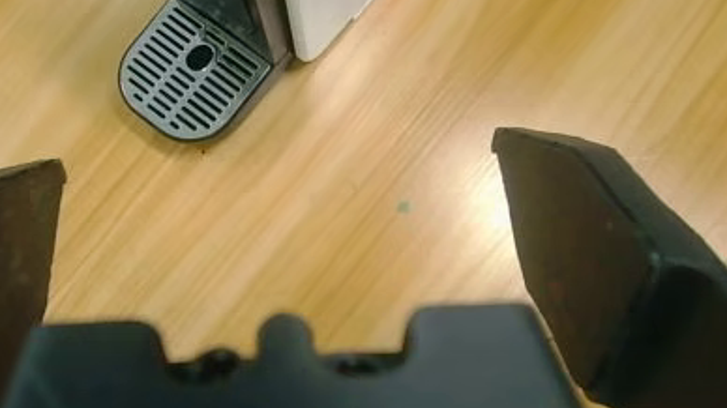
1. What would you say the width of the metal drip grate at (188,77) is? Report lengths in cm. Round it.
~8 centimeters
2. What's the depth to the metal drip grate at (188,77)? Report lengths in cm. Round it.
~35 centimeters
